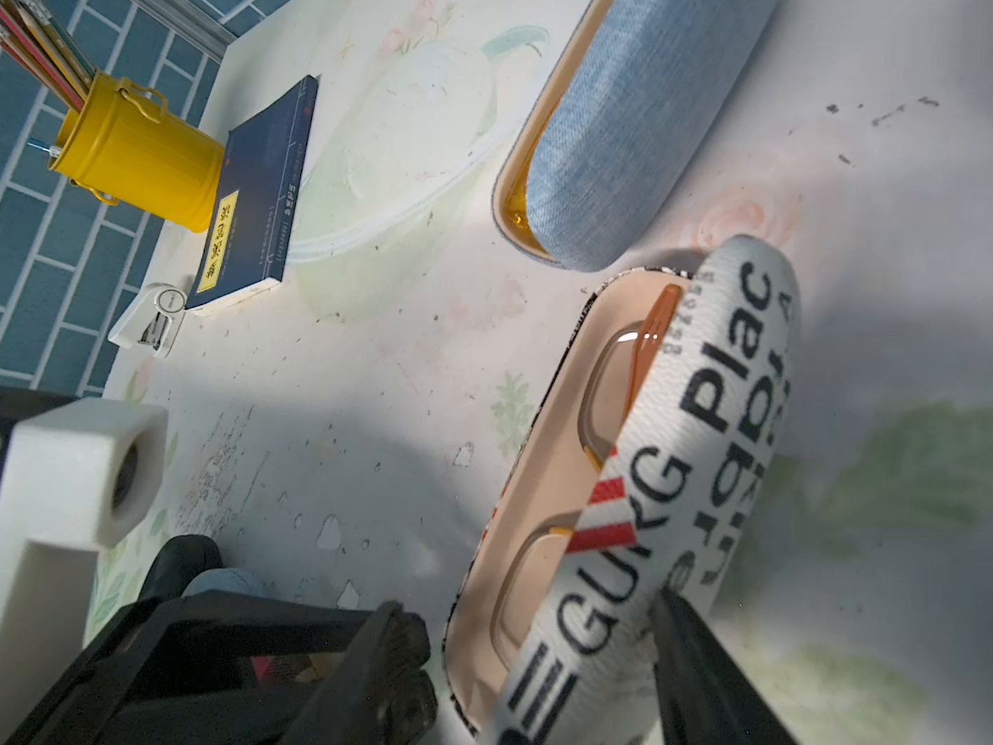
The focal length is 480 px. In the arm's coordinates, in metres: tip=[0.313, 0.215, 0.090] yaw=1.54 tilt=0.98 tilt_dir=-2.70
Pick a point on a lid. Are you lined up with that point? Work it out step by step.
Lid: at (709, 379)
Spot straight below the gripper: (530, 617)
Offset right in the picture ≈ 0.039 m
Offset up in the picture ≈ 0.040 m
Picture right, in the arm's axes = (cos(yaw), sin(yaw)) = (cos(1.54), sin(1.54)) = (0.031, 1.000)
Picture up, in the arm's axes = (-sin(yaw), cos(yaw)) = (-1.000, 0.031)
Move = offset right × picture right + offset up × picture up = 0.039 × (0.031, 1.000) + 0.040 × (-1.000, 0.031) = (-0.039, 0.040) m
Goal = tip + move = (0.313, 0.215) + (-0.039, 0.040) = (0.274, 0.255) m
Length of the move = √((-0.039)² + 0.040²) = 0.056 m
Lined up (within 0.02 m)? 0.056 ≥ 0.02, so no
